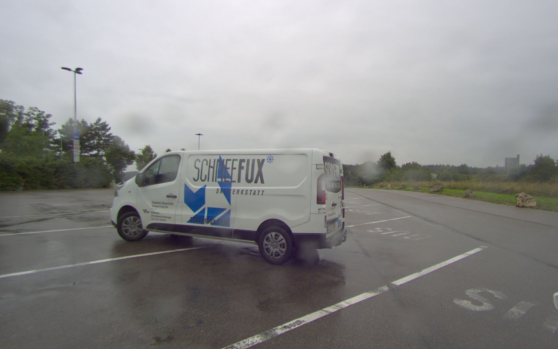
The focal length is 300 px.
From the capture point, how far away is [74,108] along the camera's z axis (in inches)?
1073

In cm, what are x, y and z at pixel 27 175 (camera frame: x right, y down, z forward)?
(-1851, 5, 2195)

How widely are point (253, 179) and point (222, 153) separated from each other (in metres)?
0.85

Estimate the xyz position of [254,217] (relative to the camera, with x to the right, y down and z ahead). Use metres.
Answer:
(-0.42, 0.72, 5.18)

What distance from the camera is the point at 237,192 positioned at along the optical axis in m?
5.35

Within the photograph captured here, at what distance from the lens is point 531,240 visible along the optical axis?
7.19 meters

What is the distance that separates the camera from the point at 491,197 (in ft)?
58.0

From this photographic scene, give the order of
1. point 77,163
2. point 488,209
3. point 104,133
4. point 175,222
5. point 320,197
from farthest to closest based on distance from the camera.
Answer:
point 104,133 → point 77,163 → point 488,209 → point 175,222 → point 320,197

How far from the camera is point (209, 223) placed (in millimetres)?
5612

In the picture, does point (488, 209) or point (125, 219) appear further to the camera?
point (488, 209)

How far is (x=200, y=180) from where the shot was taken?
18.8ft

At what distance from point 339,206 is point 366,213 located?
722cm

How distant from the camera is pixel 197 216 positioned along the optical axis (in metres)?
5.74

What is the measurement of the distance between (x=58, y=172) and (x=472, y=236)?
2941cm

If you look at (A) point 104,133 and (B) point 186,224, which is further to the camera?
(A) point 104,133

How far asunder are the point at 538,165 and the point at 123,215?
88.6 meters

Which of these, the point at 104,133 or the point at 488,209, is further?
the point at 104,133

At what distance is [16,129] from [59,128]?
9.67 meters

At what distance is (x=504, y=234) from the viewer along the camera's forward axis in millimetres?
7805

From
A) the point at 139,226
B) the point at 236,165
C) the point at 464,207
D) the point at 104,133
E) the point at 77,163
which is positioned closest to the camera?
the point at 236,165

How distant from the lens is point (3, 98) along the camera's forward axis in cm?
4832

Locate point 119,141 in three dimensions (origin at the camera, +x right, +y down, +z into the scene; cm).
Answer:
(-1777, -353, 3302)

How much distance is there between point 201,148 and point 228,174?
0.75 m
